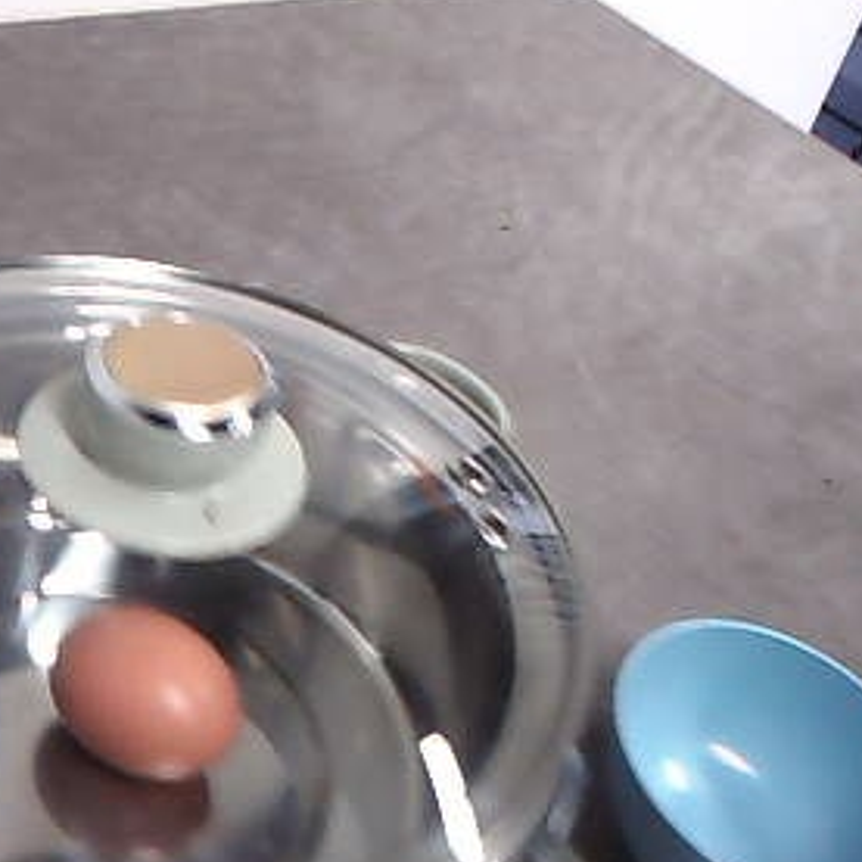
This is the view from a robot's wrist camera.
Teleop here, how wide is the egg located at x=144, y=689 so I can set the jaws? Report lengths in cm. 5.8 cm
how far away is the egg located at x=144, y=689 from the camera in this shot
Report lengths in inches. 15.9 in
